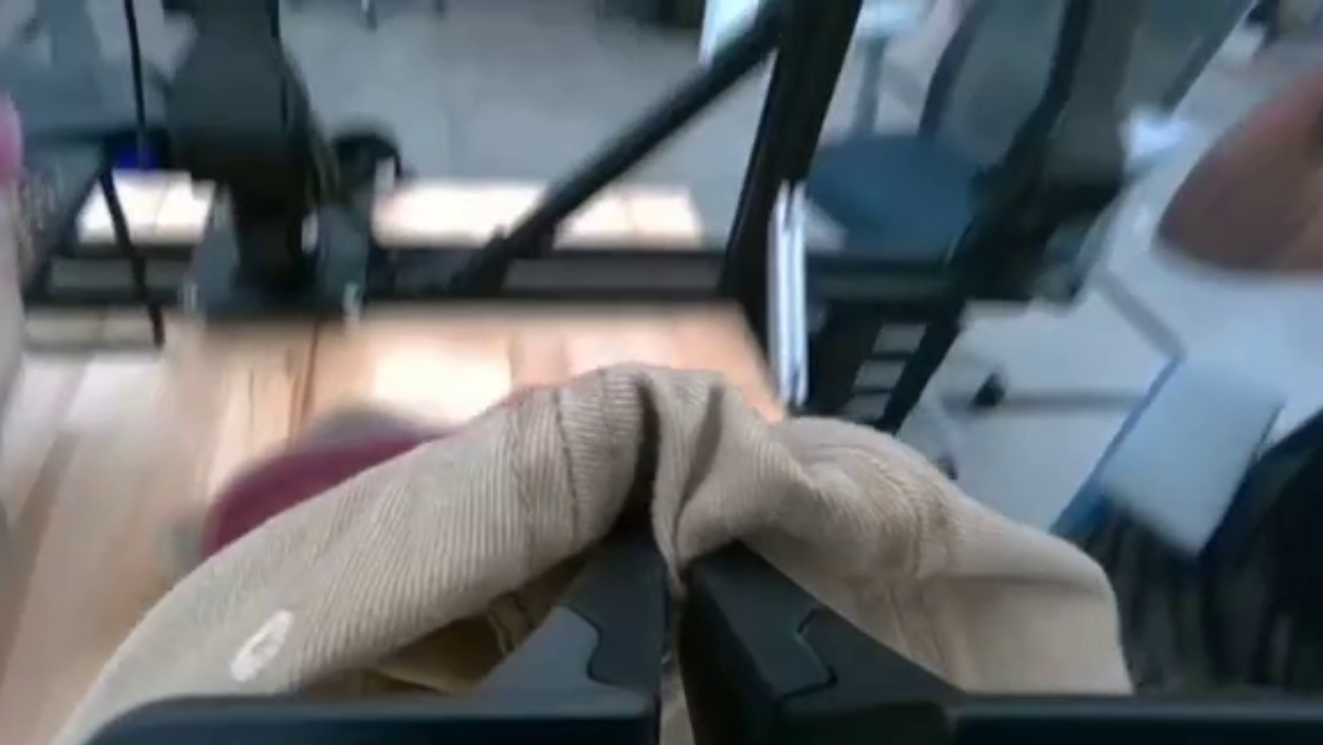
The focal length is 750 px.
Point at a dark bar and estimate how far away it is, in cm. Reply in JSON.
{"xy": [794, 130], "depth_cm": 51.7}
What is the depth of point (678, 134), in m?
0.505
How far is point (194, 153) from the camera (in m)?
0.449
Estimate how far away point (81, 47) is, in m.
1.742
